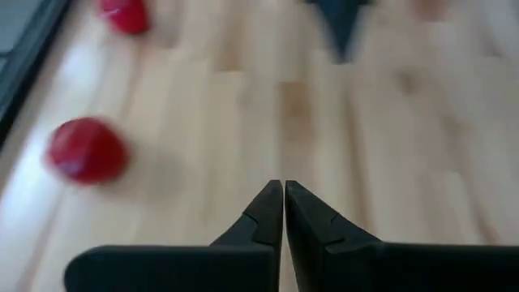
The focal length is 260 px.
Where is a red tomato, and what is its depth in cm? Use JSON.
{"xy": [87, 152], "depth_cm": 23.4}
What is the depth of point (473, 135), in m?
0.264
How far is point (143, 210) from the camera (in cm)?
25.8
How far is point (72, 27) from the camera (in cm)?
38.7
